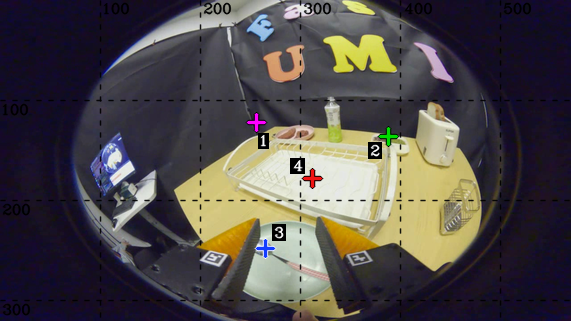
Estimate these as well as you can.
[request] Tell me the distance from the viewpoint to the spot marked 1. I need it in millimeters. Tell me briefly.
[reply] 1073 millimetres from the camera.
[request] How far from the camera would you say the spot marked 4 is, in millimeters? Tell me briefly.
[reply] Somewhere near 390 millimetres.
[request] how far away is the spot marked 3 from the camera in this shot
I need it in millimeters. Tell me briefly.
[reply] Close to 211 millimetres.
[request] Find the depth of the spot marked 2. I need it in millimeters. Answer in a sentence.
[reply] That's 524 millimetres.
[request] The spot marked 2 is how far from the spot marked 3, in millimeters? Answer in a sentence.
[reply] That's roughly 658 millimetres.
